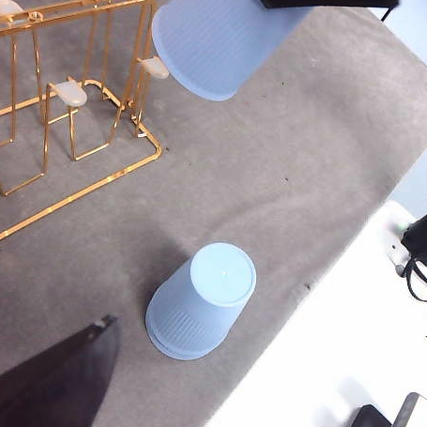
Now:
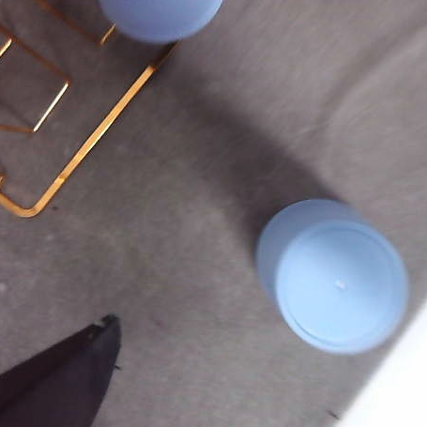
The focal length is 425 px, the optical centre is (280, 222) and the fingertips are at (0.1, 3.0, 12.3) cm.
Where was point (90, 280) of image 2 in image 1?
[7, 305]
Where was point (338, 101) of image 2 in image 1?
[217, 227]
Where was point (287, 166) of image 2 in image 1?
[179, 256]
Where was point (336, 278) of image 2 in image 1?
[224, 271]
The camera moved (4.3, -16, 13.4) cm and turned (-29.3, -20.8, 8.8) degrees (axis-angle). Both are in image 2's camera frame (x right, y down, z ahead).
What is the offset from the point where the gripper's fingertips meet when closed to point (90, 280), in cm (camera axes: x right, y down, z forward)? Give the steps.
In image 1: (7, 305)
Lens distortion: small
Corrected for the turn = (7, 305) rotated by (29.3, 20.8, -8.8) degrees = (187, 110)
Shift in y = 110 - 280 = -170 px
Pixels from centre = 110 - 222 = -112 px
Depth = (focal length × move down - pixels from centre × move ahead) / shift = (425 × (-16) - (-112) × 13.4) / (-170) = (-6800 - (-1500.8)) / (-170) = -5299.2 / (-170) = 31.2 cm
Right of the camera ≈ -13.8 cm
Down from the camera ≈ 4.2 cm
Offset = (right, down, depth) - fingertips = (-13.8, 4.2, 31.2) - (0.1, 3.0, 12.3) = (-13.9, 1.2, 18.9) cm
Would closing now pinch that exact spot? no
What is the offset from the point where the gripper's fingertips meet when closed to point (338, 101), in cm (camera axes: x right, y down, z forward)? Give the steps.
In image 1: (217, 227)
Lens distortion: small
Corrected for the turn = (217, 227) rotated by (29.3, 20.8, -8.8) degrees = (361, -15)
Shift in y = -15 - 101 = -116 px
Pixels from centre = -15 - 222 = -237 px
Depth = (focal length × move down - pixels from centre × move ahead) / shift = (425 × (-16) - (-237) × 13.4) / (-116) = (-6800 - (-3175.8)) / (-116) = -3624.2 / (-116) = 31.2 cm
Right of the camera = (x - centre x) × depth / focal length = (338 - 280) × 31.2 / 425 = 4.3 cm
Down from the camera = (y - centre y) × depth / focal length = (101 - 222) × 31.2 / 425 = -8.9 cm
Offset = (right, down, depth) - fingertips = (4.3, -8.9, 31.2) - (0.1, 3.0, 12.3) = (4.2, -11.9, 18.9) cm
Would closing now pinch that exact spot? no
